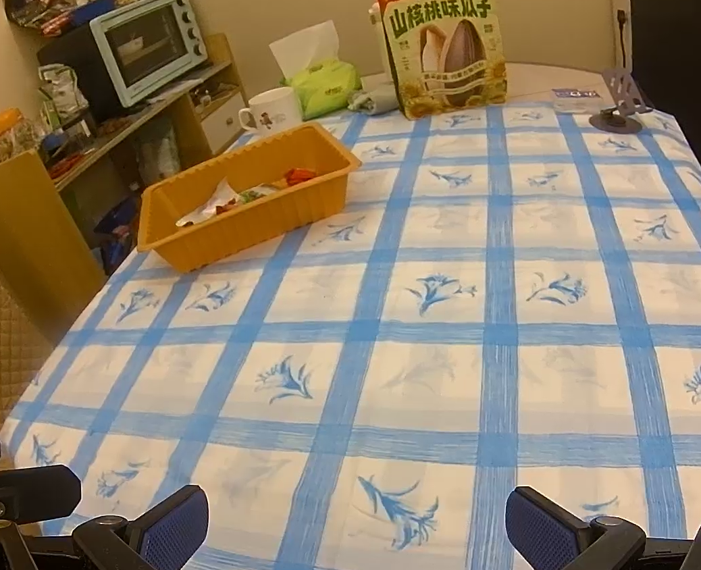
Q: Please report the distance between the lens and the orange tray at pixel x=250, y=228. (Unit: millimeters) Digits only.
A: 587
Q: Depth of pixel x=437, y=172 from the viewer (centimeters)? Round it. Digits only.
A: 66
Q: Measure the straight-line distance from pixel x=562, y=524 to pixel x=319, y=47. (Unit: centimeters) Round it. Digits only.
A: 99
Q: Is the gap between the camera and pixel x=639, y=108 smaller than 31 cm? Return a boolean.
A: false
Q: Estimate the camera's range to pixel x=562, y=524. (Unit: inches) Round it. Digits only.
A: 4
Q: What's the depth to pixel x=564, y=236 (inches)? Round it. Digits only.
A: 19
